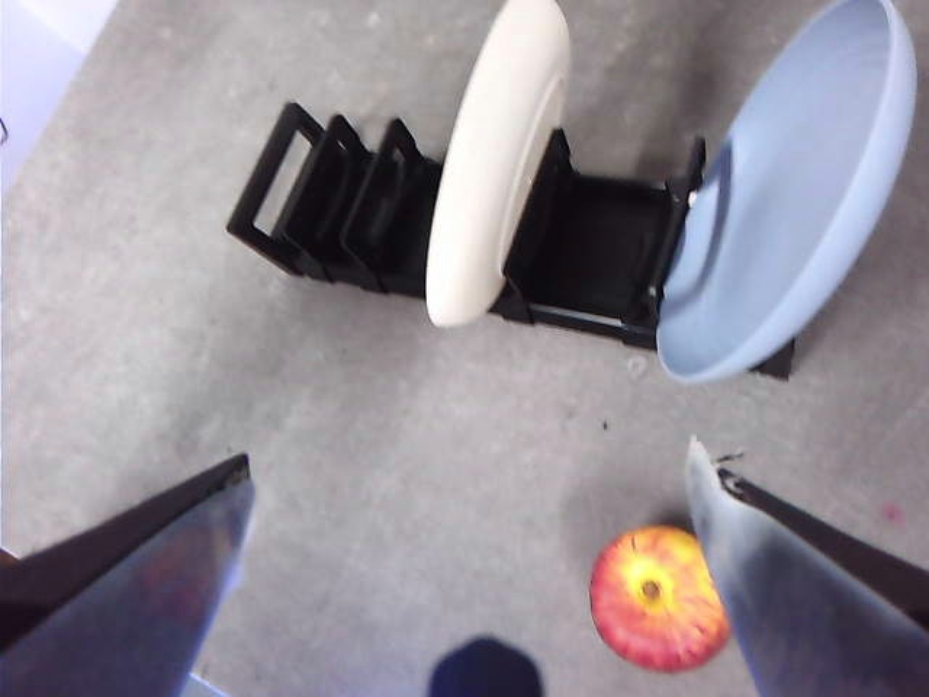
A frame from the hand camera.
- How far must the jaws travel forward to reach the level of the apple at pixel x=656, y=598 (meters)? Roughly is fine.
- approx. 0.14 meters
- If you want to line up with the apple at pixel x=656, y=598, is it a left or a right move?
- right
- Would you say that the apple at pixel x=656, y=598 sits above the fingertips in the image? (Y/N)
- N
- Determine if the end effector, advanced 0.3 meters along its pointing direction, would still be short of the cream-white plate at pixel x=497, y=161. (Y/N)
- N
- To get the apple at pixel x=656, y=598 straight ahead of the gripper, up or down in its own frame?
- down
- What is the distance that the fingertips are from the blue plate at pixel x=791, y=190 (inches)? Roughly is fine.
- approx. 11 inches
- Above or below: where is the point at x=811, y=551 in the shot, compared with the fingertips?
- below
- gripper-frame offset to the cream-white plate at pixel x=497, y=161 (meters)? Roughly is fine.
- 0.01 meters to the right / 0.04 meters up / 0.20 meters forward
